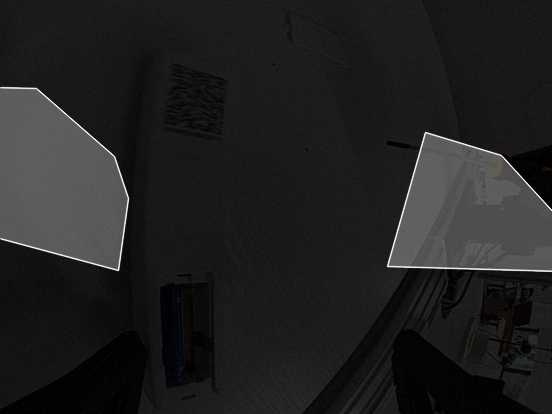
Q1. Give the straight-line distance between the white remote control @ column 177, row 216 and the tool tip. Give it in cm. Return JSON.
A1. {"estimate_cm": 6.0}

